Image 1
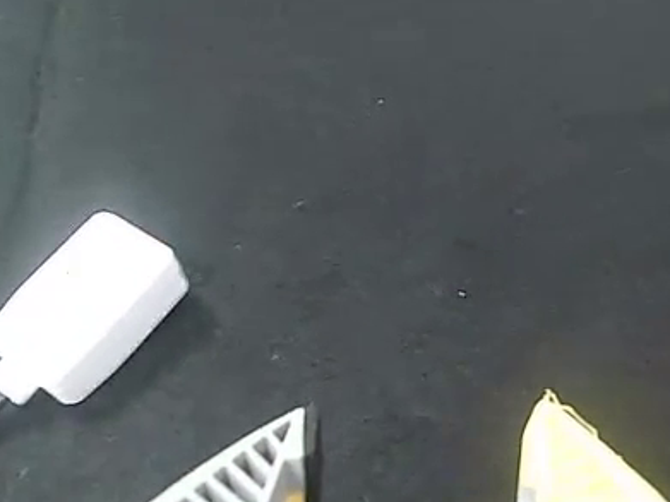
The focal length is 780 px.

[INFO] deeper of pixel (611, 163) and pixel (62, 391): pixel (611, 163)
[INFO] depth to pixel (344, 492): 8 in
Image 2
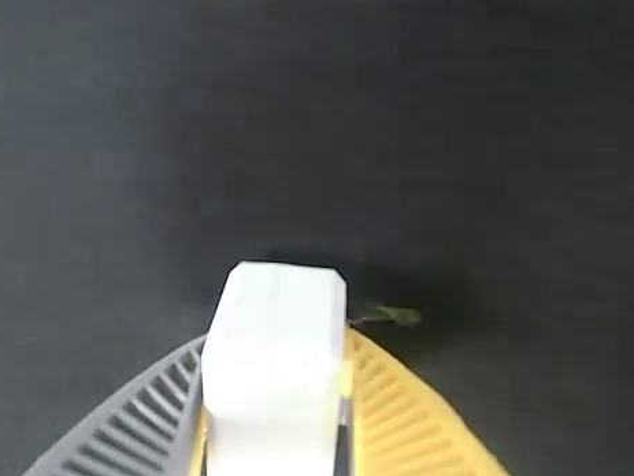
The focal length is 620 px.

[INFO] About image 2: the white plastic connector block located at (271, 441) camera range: 4 in
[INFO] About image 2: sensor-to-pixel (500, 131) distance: 4 in
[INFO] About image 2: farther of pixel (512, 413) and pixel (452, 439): pixel (512, 413)
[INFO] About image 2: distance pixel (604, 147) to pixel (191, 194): 3 in
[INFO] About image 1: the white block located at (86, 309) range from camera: 9 in
